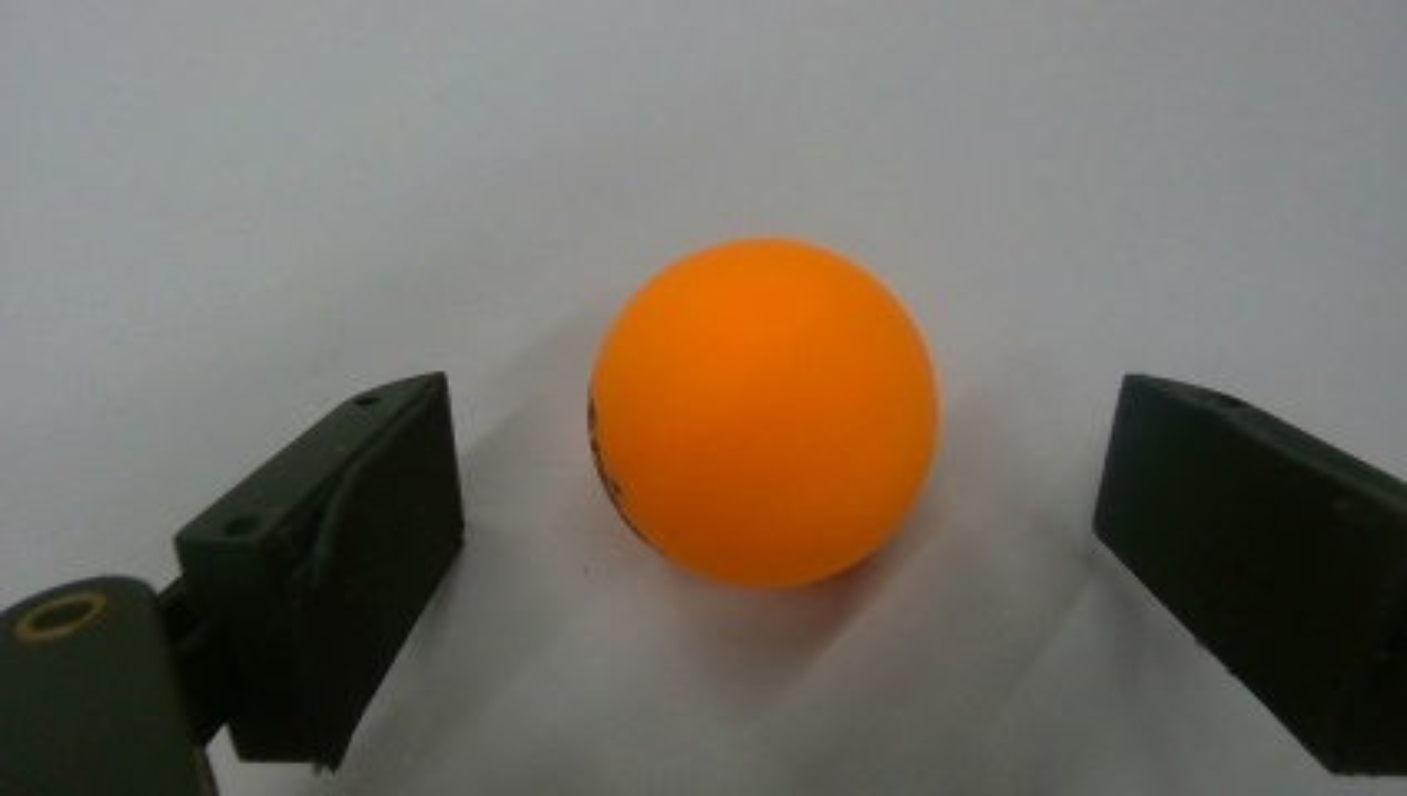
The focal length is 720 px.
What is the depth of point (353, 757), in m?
0.088
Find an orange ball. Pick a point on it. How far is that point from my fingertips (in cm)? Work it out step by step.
Where the fingertips would meet: at (768, 411), depth ≈ 11.2 cm
Orange ball: at (764, 436), depth ≈ 7.3 cm
Ahead = object depth − fingertip depth = 7.3 − 11.2 = -3.9 cm
Right of the fingertips ≈ -0.4 cm
Down from the fingertips ≈ 0.2 cm
Total distance = √(ahead² + right² + down²) = √((-3.9)² + (-0.4)² + 0.2²) = 3.9 cm
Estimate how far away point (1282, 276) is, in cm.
12.4
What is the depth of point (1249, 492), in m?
0.068
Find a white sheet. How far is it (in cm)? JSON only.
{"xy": [698, 150], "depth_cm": 13.3}
